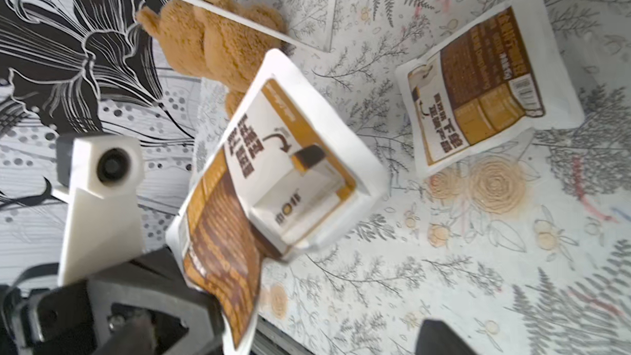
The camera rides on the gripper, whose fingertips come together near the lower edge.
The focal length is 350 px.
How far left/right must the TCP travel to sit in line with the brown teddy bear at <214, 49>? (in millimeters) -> 95 millimeters to the left.
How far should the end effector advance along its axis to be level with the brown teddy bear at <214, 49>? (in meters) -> Approx. 0.396 meters.
